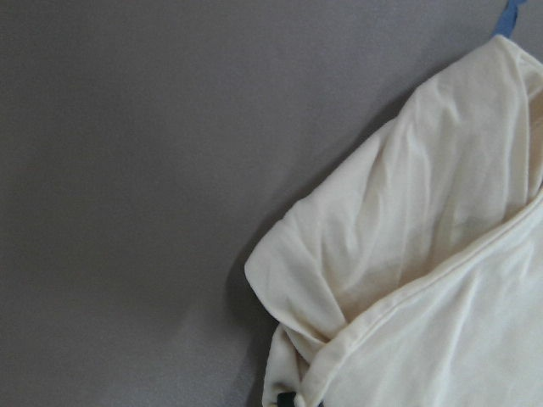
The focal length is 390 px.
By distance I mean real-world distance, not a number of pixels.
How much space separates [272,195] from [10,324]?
10.2 centimetres

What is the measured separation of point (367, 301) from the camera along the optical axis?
156mm

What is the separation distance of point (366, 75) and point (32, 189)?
0.132 metres

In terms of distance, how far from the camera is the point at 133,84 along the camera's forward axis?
13.6 centimetres

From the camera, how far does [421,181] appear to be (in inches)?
6.24

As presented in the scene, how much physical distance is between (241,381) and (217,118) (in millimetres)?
105

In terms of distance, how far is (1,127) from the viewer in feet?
0.412

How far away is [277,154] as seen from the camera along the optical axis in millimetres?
155

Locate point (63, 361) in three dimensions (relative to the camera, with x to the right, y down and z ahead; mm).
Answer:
(-74, 55, 139)

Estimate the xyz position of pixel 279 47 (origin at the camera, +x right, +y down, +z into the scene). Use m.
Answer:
(0.003, -0.060, 0.151)

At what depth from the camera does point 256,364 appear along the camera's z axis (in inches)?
6.38

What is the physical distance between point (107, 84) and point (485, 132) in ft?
0.471

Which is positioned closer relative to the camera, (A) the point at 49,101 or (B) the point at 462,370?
(A) the point at 49,101

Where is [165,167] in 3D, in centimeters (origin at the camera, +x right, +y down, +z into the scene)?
(-3.9, -1.4, 14.3)

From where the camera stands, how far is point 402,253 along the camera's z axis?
0.158m

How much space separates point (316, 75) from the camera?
156 millimetres

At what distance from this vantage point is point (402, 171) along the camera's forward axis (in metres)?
0.157

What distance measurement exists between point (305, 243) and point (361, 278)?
0.027 meters

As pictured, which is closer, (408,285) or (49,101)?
(49,101)

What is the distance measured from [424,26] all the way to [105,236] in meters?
0.155

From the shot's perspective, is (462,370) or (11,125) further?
(462,370)
